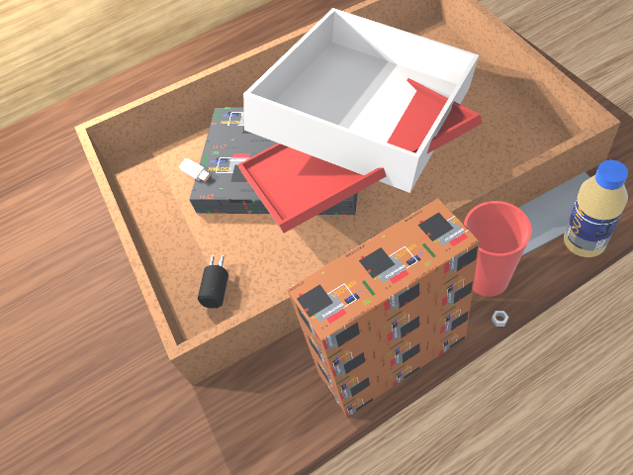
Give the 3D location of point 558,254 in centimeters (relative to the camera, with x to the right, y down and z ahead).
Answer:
(29.5, 2.1, 73.3)

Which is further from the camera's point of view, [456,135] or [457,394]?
[457,394]

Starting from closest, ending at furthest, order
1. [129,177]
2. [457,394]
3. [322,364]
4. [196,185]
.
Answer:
[322,364] → [196,185] → [129,177] → [457,394]

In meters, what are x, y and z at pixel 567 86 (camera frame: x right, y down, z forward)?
(0.326, -0.197, 0.782)

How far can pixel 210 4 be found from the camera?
1.035m

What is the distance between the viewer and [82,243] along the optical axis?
2.778ft

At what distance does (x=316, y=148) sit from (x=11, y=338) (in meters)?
0.446

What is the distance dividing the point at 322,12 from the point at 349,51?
0.218 metres

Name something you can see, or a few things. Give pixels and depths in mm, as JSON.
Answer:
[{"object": "box", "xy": [389, 305], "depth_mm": 517}, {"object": "plug", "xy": [213, 285], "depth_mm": 740}, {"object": "cup", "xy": [497, 237], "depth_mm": 695}]

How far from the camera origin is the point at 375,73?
0.845 metres

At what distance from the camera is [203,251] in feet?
2.649

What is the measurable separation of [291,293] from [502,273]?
0.858 ft

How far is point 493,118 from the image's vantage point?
0.865 metres

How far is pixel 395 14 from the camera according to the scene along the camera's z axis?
967mm

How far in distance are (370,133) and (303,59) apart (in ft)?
0.491

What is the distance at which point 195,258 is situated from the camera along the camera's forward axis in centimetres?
80.3

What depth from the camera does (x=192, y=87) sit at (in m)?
0.893

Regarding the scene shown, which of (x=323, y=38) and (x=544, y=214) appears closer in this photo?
(x=544, y=214)
